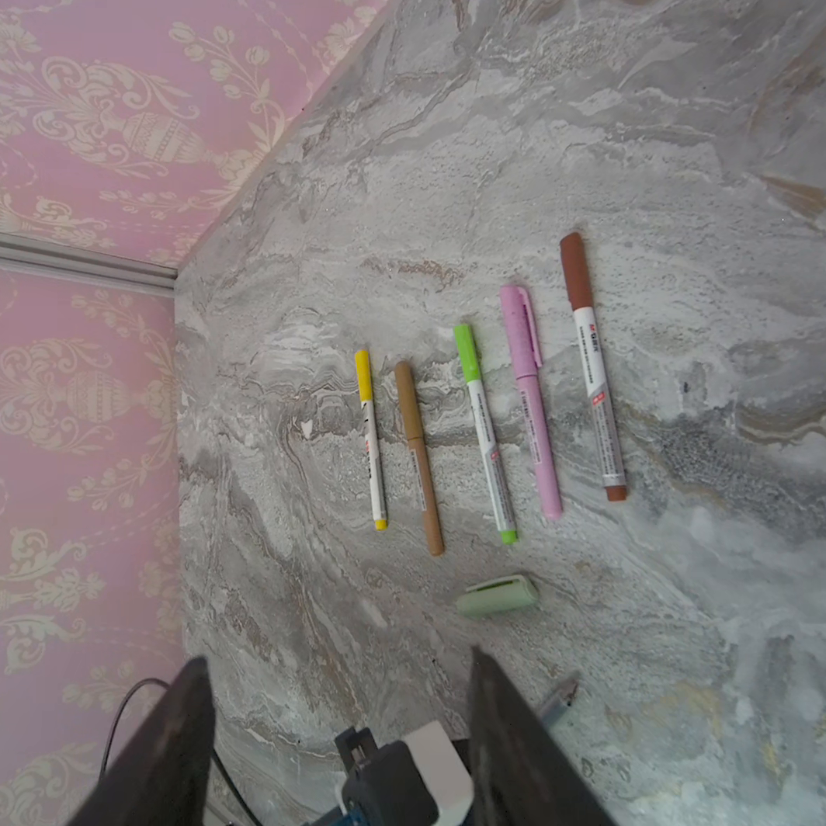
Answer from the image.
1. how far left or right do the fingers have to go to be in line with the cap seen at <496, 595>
Right by 10.4 cm.
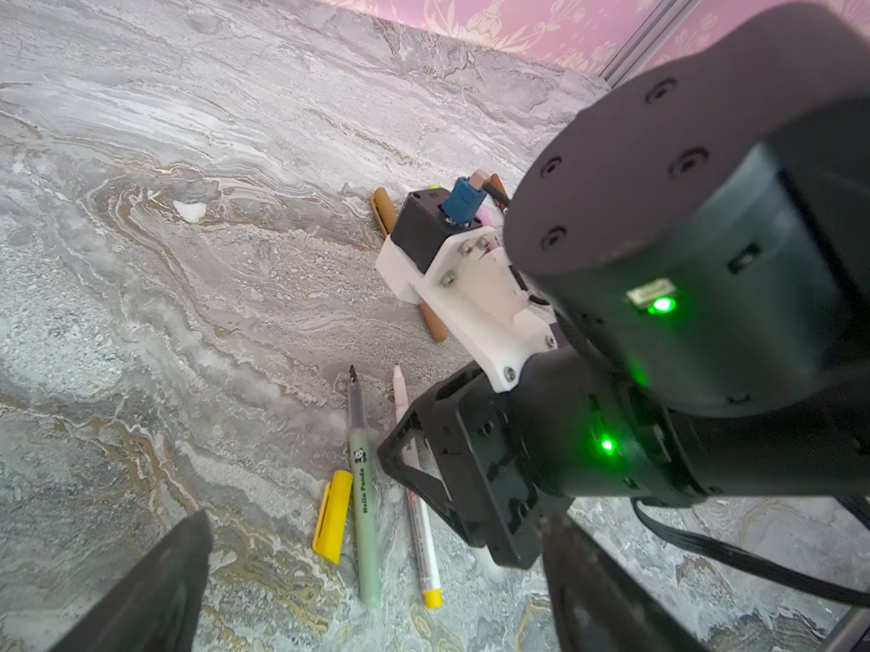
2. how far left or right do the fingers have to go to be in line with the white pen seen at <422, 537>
Right by 2.8 cm.
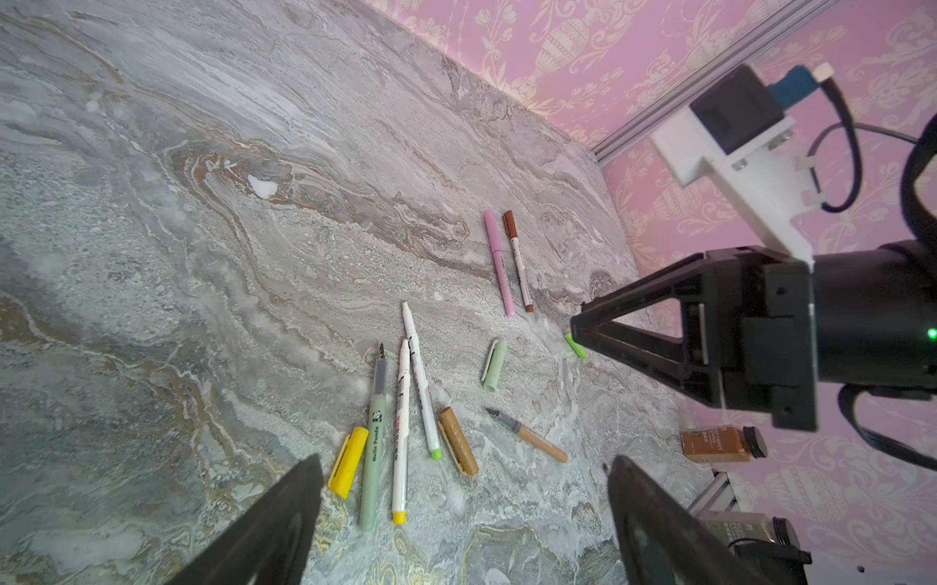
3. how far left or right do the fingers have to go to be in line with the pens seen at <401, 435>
Left by 4.7 cm.
